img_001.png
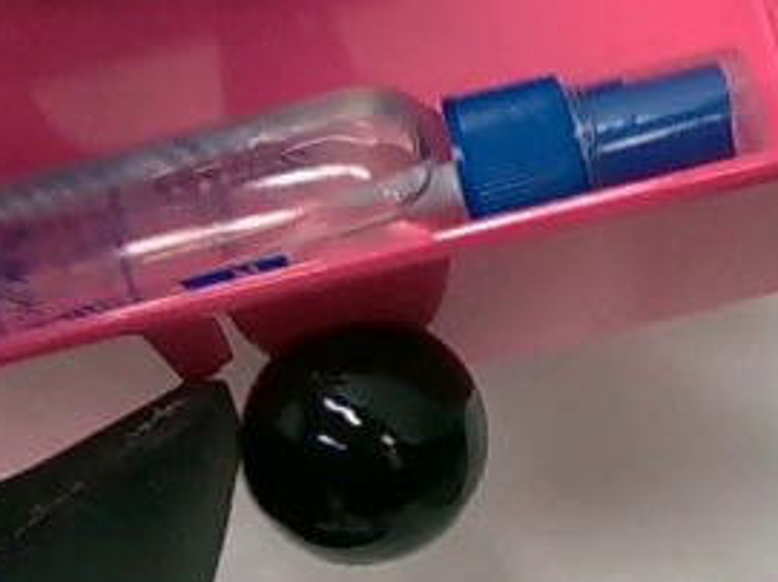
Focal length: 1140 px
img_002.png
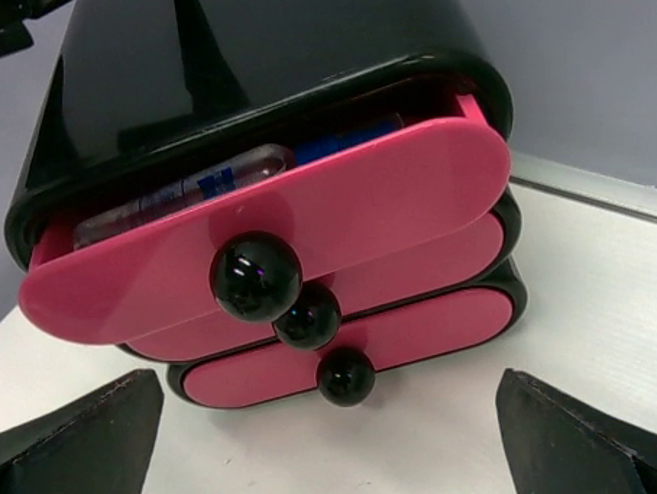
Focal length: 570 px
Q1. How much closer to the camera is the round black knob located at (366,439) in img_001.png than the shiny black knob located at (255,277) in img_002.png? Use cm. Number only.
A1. 5.4

